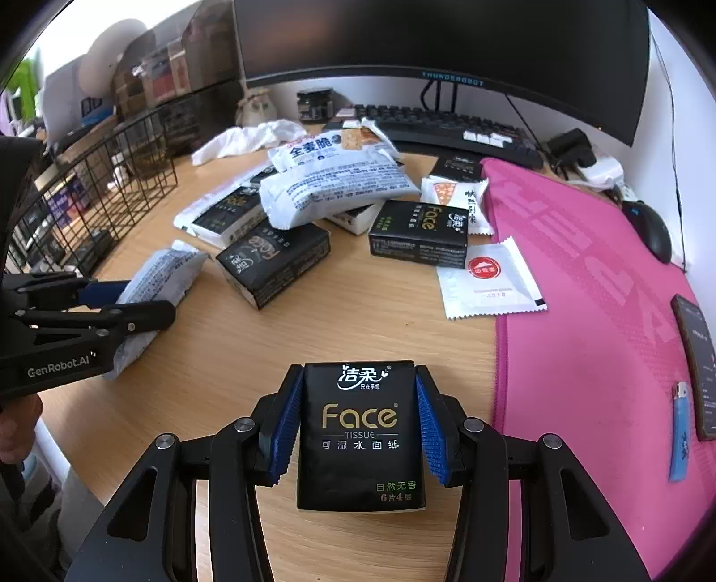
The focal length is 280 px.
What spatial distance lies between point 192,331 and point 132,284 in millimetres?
61

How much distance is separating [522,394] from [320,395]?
0.323 feet

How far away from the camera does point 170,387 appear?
0.125 m

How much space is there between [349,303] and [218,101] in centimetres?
47.8

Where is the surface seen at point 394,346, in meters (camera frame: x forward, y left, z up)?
(0.140, -0.019, -0.023)

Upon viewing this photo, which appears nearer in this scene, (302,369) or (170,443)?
(170,443)

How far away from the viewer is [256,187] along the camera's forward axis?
21.6cm

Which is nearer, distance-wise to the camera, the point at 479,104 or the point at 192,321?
the point at 192,321

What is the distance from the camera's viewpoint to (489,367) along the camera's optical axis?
0.128 metres

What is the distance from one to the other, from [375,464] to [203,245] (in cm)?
20.3

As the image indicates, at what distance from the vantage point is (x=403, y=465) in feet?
0.280

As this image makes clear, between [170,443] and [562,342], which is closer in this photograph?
[170,443]

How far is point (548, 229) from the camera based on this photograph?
7.74 inches

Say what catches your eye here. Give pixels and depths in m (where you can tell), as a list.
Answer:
- black Face tissue pack (360, 437): 0.092 m
- pink mat (595, 313)

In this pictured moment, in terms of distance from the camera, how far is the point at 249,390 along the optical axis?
0.412 feet

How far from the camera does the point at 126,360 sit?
0.399 feet

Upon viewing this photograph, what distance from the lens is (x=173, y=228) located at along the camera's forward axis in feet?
0.735

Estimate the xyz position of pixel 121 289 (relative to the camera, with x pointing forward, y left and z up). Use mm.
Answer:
(141, 165, 8)
